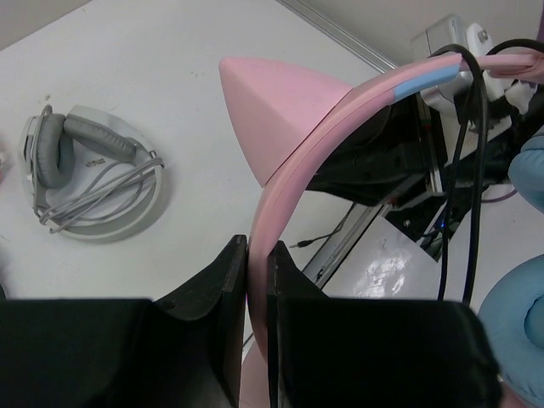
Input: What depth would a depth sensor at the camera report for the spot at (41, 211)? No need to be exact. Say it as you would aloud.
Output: forty-eight centimetres
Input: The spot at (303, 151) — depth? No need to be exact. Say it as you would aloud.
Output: eleven centimetres
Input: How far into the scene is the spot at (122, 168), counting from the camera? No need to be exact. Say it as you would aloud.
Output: fifty-seven centimetres
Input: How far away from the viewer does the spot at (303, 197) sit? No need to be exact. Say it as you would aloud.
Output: fifty-nine centimetres
